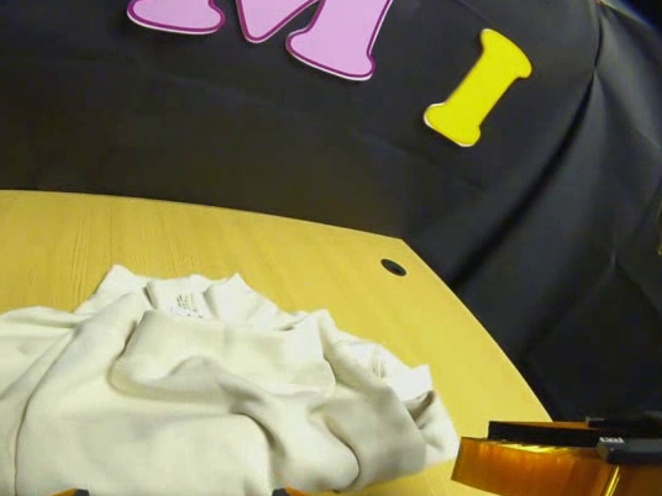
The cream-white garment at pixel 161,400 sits 10 in from the camera.
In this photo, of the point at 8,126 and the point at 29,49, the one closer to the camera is the point at 29,49.
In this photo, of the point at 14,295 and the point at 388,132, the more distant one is the point at 388,132.
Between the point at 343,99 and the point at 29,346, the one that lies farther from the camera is the point at 343,99.
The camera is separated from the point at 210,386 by 11 in.
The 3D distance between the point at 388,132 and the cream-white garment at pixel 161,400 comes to 21 in.
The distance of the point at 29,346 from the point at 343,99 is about 21 in.
